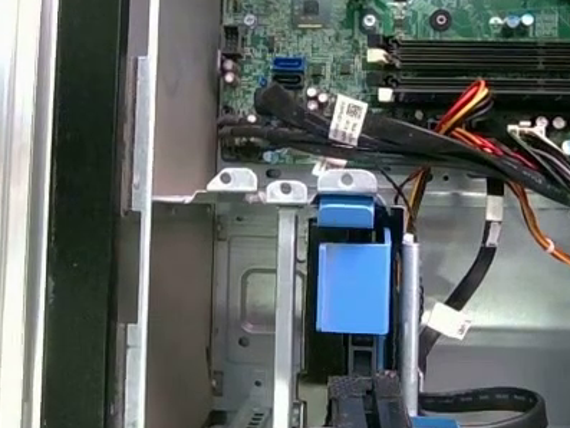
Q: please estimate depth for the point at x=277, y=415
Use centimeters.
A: approx. 17.6 cm
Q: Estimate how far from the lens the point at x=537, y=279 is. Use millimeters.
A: approx. 309 mm
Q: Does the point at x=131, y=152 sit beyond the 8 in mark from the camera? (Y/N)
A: N
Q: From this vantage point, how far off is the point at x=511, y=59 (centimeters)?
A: approx. 28.5 cm
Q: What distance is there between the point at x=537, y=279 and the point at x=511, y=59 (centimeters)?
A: approx. 12.1 cm
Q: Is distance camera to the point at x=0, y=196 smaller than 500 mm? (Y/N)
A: Y
